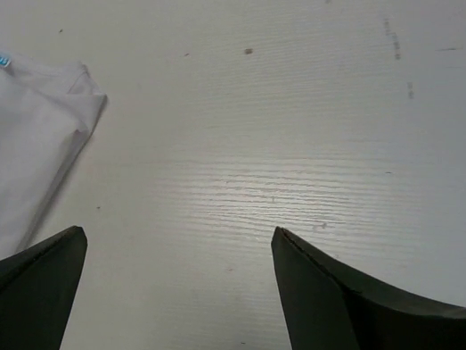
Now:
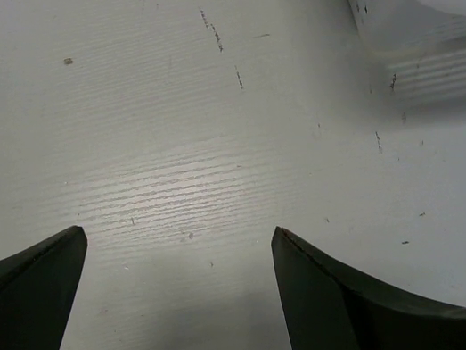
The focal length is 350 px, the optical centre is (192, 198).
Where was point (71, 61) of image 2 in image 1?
[251, 51]
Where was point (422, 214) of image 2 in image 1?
out of view
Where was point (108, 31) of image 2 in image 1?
[290, 29]
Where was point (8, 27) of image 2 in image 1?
[205, 17]
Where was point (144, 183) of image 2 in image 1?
[292, 168]
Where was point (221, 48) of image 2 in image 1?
[398, 57]
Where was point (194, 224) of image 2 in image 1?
[330, 216]
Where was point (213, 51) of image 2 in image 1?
[389, 58]
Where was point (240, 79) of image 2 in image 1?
[411, 90]
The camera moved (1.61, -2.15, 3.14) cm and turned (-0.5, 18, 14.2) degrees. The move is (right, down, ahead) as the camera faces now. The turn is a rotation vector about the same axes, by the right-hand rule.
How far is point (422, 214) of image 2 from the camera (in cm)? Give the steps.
In image 1: out of view, so can't triangulate
Estimated depth ≈ 22.8 cm
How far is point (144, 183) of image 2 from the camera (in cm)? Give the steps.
In image 1: (292, 168)
Lens distortion: small
Corrected for the turn = (292, 168) rotated by (0.5, -18, -14.2) degrees = (170, 157)
Parallax in x = 170 - 144 = 26 px
Pixels from centre = 170 - 192 = -22 px
Depth = (focal length * move right - pixels from centre * move ahead) / parallax = (350 * 1.61 - (-22) * 3.14) / 26 = (563.5 - (-69.08)) / 26 = 632.58 / 26 = 24.3 cm
